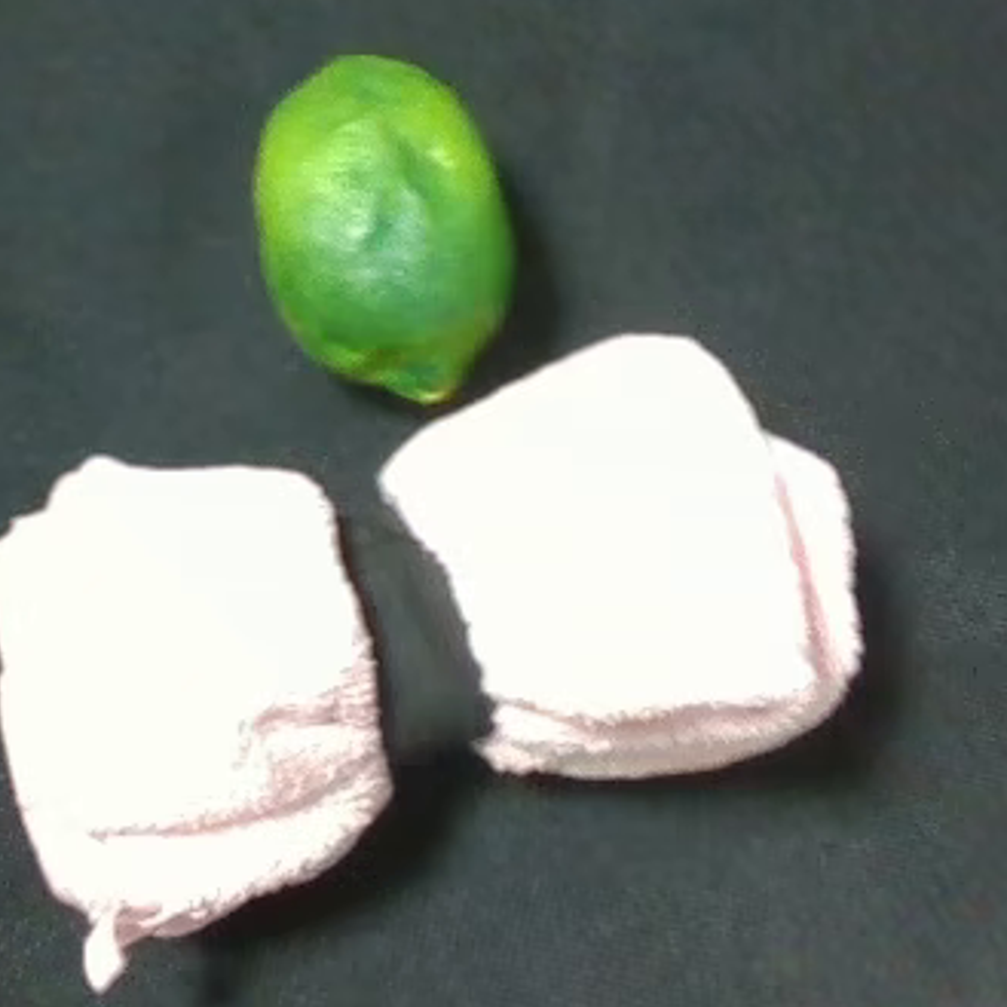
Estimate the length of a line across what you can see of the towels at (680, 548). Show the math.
True span: about 8.9 cm
Endpoints: (465, 631), (842, 486)
Span in the image = sqrt((842 - 465)^2 + (631 - 486)^2) = 404 px
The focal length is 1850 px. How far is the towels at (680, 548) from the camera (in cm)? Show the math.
Distance from the camera = focal length * true span / span in the image = 1850 * 8.9 / 404 = 40.8 cm
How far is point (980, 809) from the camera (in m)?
0.432
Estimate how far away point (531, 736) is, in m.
0.393
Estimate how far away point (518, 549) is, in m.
0.378
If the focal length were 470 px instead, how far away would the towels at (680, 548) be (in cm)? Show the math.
Distance from the camera = focal length * true span / span in the image = 470 * 8.9 / 404 = 10.4 cm
